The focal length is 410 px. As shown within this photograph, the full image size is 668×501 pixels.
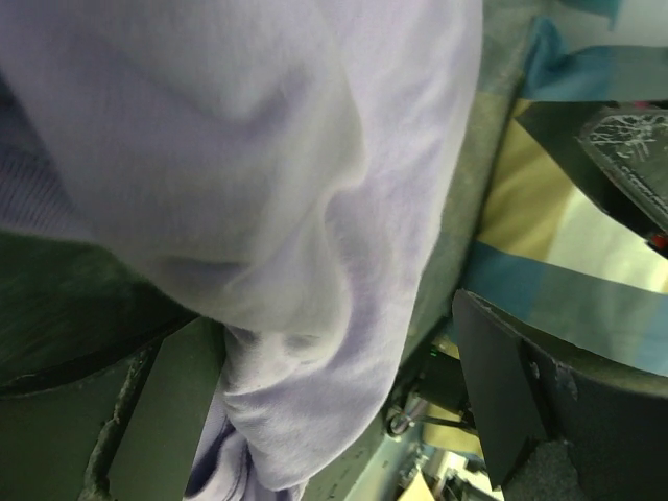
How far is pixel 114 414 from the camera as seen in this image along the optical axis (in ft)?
0.255

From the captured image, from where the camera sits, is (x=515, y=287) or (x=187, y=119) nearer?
(x=187, y=119)

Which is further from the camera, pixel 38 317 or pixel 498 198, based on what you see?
pixel 498 198

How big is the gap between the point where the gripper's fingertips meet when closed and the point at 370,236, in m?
0.034

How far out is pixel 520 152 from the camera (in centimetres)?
53.2

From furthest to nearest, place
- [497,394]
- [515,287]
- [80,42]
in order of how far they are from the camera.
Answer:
[515,287] > [497,394] > [80,42]

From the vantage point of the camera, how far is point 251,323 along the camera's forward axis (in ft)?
0.394

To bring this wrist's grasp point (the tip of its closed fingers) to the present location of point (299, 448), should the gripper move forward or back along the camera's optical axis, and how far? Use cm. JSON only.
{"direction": "forward", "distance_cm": 2.2}

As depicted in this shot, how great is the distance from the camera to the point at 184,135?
3.50 inches

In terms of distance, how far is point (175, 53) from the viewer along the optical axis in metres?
0.083

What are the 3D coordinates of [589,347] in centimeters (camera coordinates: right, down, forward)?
(32.8, 12.5, 53.3)

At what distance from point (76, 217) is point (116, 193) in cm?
1.2

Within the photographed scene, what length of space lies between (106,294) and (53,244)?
0.79 inches

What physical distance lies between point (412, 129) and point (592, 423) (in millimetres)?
137

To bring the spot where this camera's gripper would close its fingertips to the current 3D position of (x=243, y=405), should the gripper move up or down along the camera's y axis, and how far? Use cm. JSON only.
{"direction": "down", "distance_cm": 3.9}

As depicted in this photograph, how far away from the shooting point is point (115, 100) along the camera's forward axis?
0.083 metres

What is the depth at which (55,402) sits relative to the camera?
6.2 centimetres

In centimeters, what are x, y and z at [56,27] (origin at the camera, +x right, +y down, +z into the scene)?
(-5.3, -4.2, 7.5)

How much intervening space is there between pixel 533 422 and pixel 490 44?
332 millimetres

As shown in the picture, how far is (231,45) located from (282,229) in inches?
1.84

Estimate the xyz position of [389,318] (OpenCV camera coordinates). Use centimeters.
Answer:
(2.1, 2.9, 17.6)

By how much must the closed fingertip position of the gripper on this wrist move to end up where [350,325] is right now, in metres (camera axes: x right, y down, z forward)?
(0.006, 0.011, 0.018)

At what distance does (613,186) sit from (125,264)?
0.240 metres

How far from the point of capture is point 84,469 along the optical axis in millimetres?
69

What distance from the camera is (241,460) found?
17.9 centimetres

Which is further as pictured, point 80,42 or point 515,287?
point 515,287

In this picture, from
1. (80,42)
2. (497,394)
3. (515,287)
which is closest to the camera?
(80,42)
